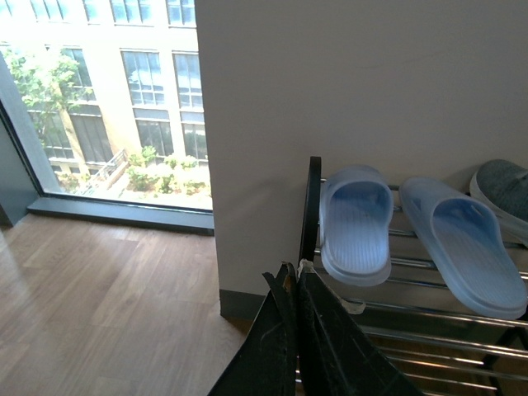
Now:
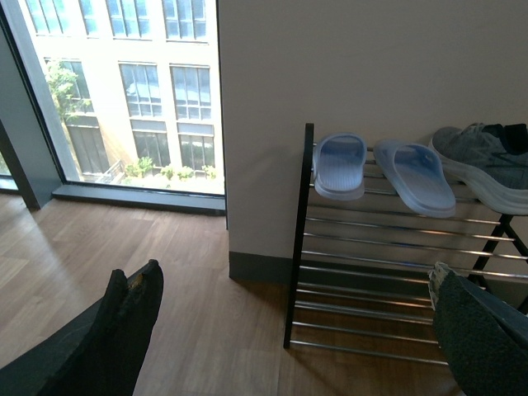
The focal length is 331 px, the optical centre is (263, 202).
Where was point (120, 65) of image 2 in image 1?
[122, 52]
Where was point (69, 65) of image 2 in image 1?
[70, 52]
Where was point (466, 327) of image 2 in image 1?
on the gripper
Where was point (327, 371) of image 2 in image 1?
hidden
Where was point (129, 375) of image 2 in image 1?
on the gripper
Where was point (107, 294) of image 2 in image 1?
on the gripper
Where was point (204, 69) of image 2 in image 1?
hidden
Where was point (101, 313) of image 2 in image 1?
on the gripper
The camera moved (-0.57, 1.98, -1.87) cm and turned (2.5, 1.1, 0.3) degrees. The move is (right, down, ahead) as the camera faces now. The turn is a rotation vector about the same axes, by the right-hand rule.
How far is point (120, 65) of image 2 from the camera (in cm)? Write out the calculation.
Match in image 1: (122, 52)
Lens distortion: small
With the camera's turn undone = (122, 52) rotated by (-2.5, -1.1, -0.3) degrees = (116, 69)
Parallax in x = 116 - 120 = -4 px, too small to triangulate
Depth by eye ≈ 117.4 cm
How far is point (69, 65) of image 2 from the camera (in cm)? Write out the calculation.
Match in image 1: (70, 52)
Lens distortion: small
With the camera's turn undone = (70, 52) rotated by (-2.5, -1.1, -0.3) degrees = (64, 69)
Parallax in x = 64 - 69 = -5 px, too small to triangulate
Depth by eye ≈ 121.0 cm
